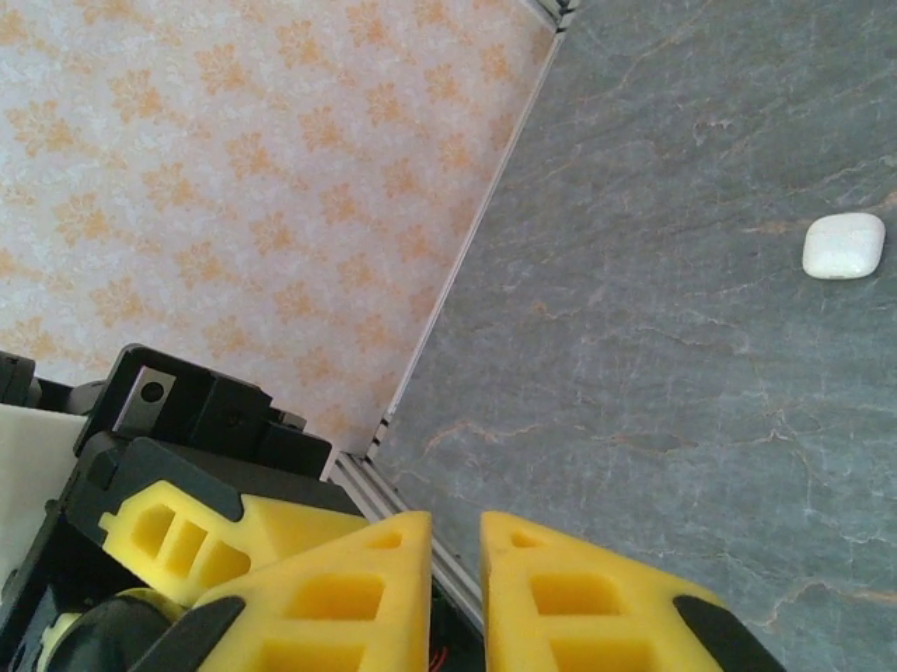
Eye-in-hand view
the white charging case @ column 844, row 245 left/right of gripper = Right.
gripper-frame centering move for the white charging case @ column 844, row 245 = 26.4 cm right; 3.6 cm down.
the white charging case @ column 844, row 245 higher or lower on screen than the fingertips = Higher.
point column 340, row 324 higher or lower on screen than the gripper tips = Higher.
